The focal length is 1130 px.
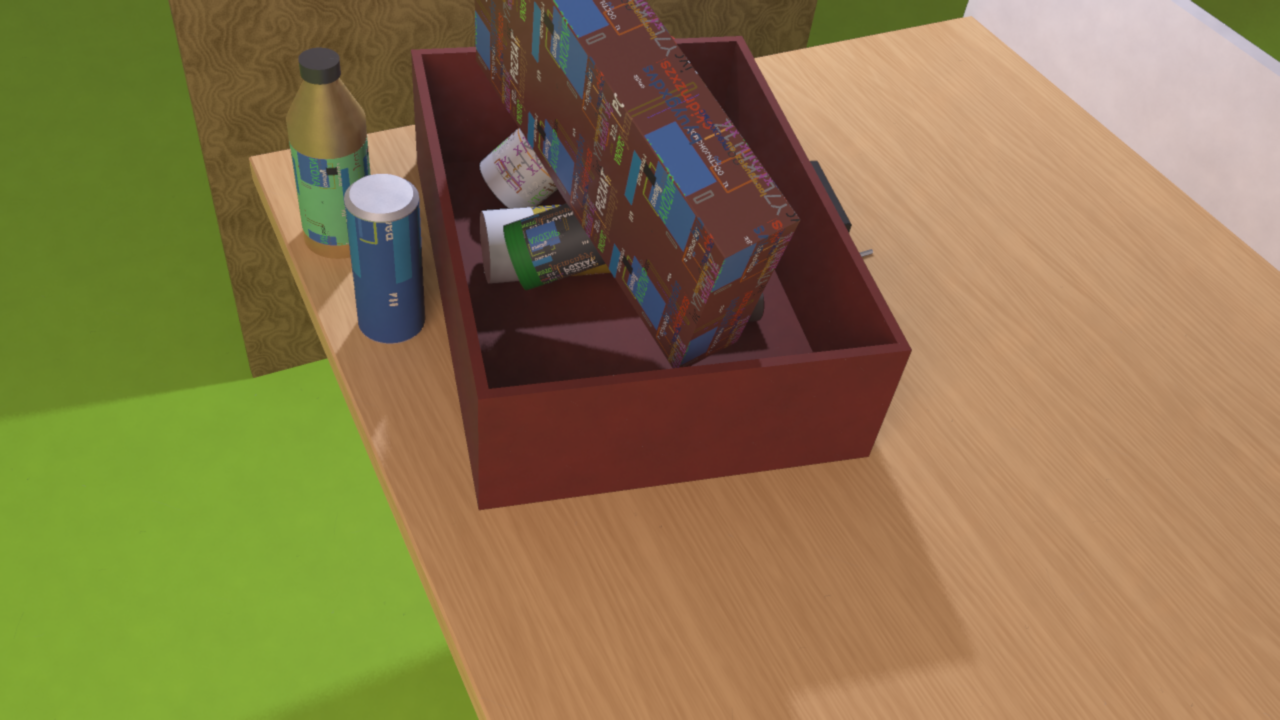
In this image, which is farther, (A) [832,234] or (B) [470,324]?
(A) [832,234]

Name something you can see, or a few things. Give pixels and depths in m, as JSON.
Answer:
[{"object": "can", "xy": [386, 257], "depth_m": 0.825}, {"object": "bottle", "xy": [325, 151], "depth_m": 0.876}]

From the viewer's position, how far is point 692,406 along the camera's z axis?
769 mm

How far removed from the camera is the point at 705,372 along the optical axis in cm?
74.7

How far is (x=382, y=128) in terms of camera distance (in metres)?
1.462

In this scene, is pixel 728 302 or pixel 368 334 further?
pixel 368 334

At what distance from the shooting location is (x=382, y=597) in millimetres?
1444

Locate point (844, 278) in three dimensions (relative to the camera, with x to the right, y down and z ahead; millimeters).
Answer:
(155, -62, 859)

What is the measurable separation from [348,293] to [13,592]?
78.6cm

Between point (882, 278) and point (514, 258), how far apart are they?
34.7cm

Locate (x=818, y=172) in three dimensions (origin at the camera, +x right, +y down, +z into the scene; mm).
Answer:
(165, -174, 1047)

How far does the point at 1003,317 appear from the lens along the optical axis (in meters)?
0.993

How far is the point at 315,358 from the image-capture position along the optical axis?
5.567 ft

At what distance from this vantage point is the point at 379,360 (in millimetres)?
884

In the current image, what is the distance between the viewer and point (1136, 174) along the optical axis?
3.815ft

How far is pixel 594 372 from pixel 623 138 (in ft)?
0.833

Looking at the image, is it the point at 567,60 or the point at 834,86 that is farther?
the point at 834,86

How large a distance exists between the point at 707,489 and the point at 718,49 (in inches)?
16.96
